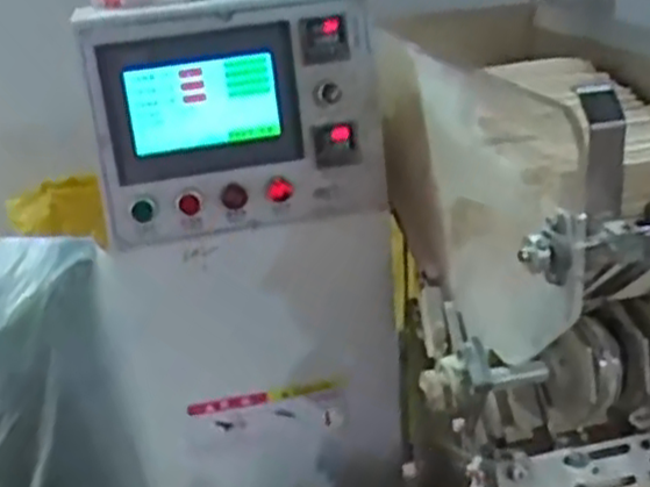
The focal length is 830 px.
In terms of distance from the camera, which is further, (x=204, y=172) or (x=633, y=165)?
(x=204, y=172)

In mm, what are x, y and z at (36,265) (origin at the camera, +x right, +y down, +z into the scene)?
(-395, 30, 1126)

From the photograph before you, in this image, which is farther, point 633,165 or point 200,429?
point 200,429

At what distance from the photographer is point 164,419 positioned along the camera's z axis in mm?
1045

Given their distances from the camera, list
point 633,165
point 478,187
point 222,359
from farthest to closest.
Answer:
point 222,359 > point 478,187 > point 633,165

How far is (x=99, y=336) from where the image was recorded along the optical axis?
3.558ft

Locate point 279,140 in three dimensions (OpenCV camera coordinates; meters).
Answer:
(-0.049, -0.112, 0.900)

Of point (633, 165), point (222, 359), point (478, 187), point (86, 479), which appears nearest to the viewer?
point (633, 165)

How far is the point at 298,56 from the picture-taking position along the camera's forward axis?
86.3cm

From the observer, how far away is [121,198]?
0.883 m

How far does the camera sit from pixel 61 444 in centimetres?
111.6

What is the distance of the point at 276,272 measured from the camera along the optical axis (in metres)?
0.913

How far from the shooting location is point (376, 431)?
104.1cm

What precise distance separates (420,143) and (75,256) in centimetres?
51.8

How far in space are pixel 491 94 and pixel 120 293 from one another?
551 millimetres

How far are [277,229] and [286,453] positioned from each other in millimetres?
307

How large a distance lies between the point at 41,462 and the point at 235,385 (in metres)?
0.313

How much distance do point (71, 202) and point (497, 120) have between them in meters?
1.085

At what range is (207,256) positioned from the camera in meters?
0.911

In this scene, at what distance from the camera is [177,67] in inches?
32.69

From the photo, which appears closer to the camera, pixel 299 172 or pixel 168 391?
pixel 299 172

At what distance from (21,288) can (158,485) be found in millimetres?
320

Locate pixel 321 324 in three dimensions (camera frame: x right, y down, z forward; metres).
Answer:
(-0.004, 0.092, 0.941)
